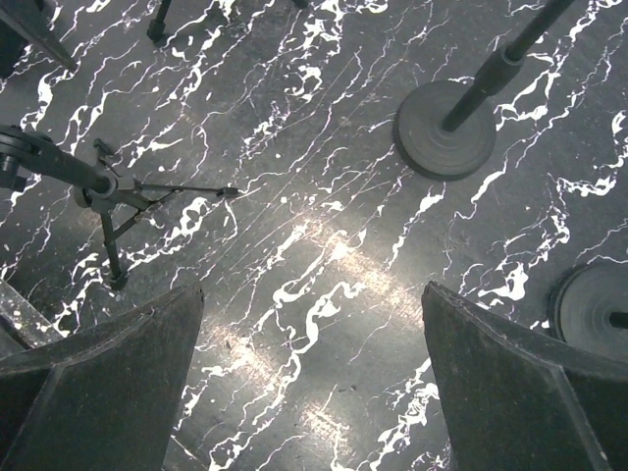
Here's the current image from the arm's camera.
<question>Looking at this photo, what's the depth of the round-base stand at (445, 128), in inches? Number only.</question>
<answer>15.6</answer>
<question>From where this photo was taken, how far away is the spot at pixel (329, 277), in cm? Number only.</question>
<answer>40.4</answer>
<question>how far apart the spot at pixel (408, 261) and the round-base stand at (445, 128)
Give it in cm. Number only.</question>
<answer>14.4</answer>
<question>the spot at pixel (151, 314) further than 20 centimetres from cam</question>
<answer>No</answer>
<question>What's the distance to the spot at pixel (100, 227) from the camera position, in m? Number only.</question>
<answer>0.407</answer>
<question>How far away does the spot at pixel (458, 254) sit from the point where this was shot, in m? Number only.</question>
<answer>0.408</answer>
